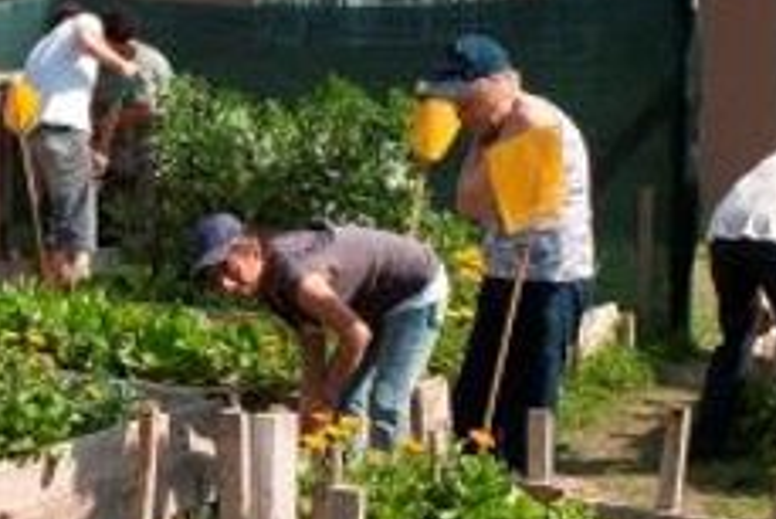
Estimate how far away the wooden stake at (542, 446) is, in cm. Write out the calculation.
Endpoints: (541, 407), (540, 485)
True span ~ 20.7 cm
Span in the image = sqrt((541 - 540)**2 + (485 - 407)**2) = 78 px
Focal length ~ 2250 px
Distance from the camera = focal length * true span / span in the image = 2250 * 20.7 / 78 = 597.1 cm
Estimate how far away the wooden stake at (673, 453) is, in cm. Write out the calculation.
Endpoints: (679, 405), (669, 514)
True span ~ 28.7 cm
Span in the image = sqrt((679 - 669)**2 + (514 - 405)**2) = 109 px
Distance from the camera = focal length * true span / span in the image = 2250 * 28.7 / 109 = 592.4 cm
